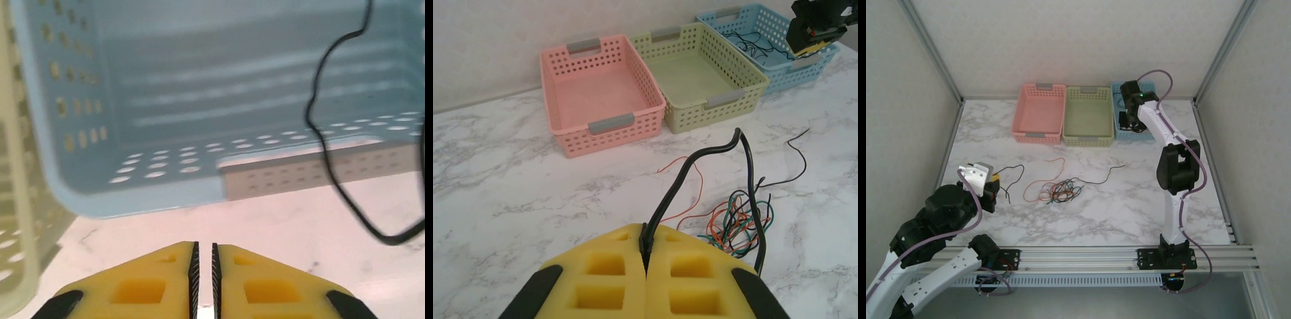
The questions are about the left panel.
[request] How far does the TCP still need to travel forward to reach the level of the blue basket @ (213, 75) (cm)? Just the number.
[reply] 13
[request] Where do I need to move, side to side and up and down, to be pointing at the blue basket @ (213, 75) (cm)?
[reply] right by 0, then up by 2
